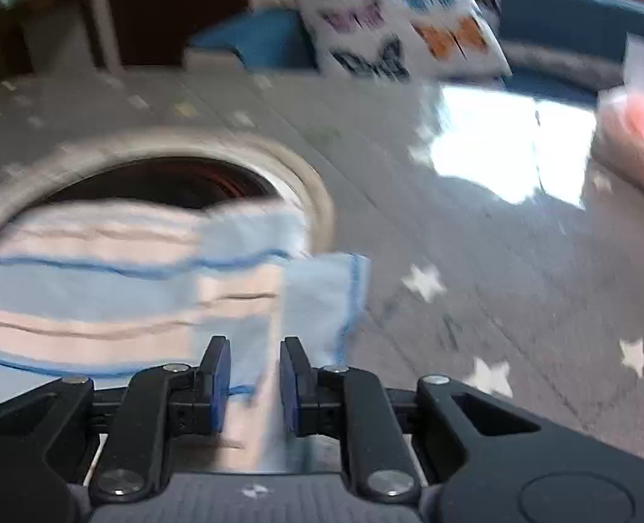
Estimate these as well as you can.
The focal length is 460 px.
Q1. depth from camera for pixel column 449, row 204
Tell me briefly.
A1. The camera is separated from pixel column 449, row 204 by 301 millimeters.

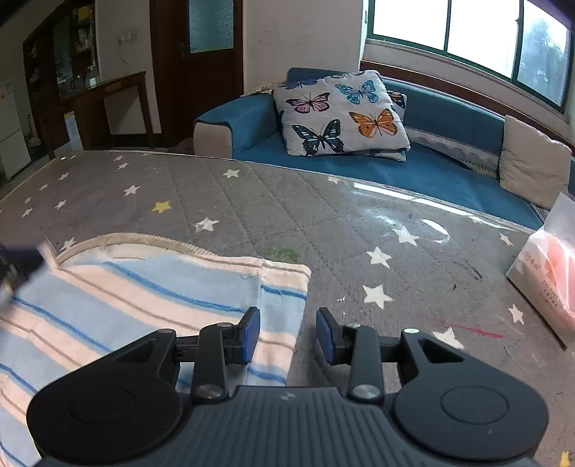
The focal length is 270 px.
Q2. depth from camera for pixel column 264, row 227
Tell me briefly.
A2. The camera is separated from pixel column 264, row 227 by 264 millimeters.

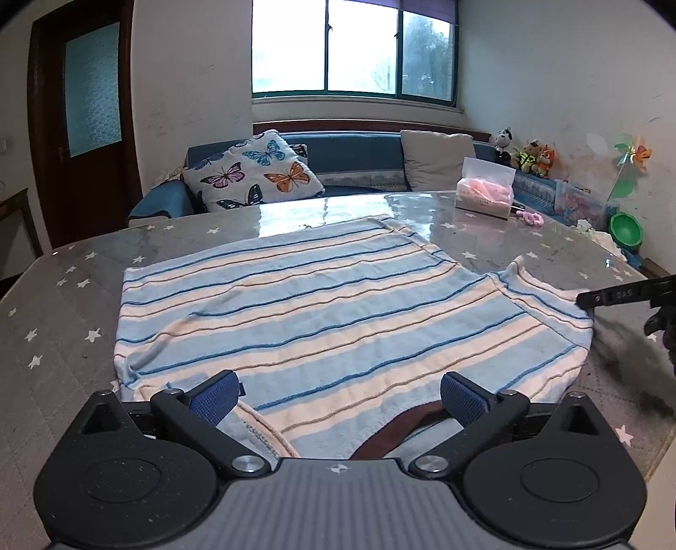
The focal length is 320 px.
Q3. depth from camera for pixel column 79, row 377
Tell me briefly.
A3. The camera is separated from pixel column 79, row 377 by 211 millimeters.

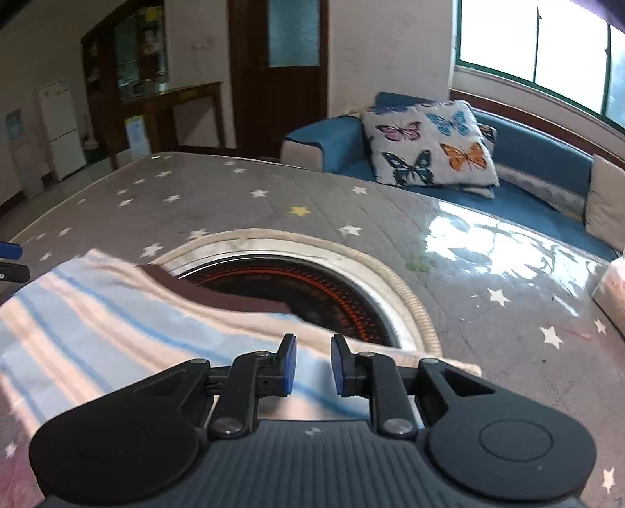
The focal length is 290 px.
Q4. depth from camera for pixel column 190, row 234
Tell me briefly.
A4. The camera is separated from pixel column 190, row 234 by 325 millimeters.

